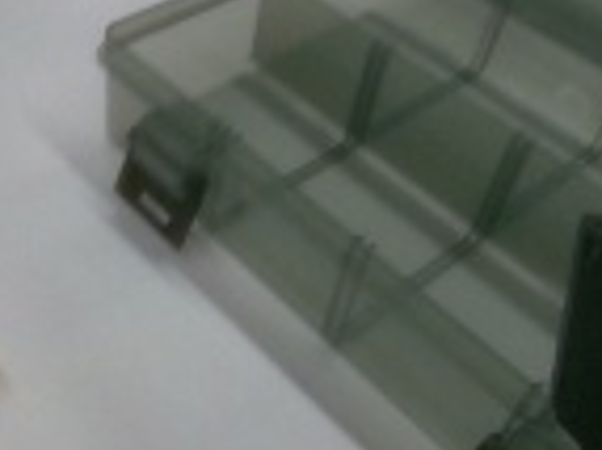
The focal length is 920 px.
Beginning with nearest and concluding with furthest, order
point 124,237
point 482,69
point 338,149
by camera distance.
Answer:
point 124,237, point 338,149, point 482,69

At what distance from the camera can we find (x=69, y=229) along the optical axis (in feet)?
0.830

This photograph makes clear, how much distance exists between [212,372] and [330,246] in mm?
45

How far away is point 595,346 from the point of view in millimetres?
98

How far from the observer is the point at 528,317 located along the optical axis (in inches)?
10.26

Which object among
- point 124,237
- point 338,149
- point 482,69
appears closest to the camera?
point 124,237

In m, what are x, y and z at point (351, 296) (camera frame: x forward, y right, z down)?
(0.222, 0.011, 0.017)

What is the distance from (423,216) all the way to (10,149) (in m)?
0.125

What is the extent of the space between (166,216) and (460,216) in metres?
0.087

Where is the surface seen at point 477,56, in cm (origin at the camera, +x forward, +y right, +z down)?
(32.7, 5.8, -5.8)

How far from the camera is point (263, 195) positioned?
0.744ft

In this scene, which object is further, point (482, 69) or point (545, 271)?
point (482, 69)

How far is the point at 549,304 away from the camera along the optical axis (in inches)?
10.39

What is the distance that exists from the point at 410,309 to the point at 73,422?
8.3cm

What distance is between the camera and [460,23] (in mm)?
329

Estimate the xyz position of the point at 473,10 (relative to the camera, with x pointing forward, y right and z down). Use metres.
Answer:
(0.323, 0.057, -0.073)

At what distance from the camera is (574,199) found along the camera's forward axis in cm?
24.9

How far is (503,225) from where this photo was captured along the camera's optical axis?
0.877 ft

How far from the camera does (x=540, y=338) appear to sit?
0.256m

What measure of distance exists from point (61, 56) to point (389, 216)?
0.122 m

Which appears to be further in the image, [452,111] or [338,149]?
[338,149]

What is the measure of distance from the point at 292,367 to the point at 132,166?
70 millimetres
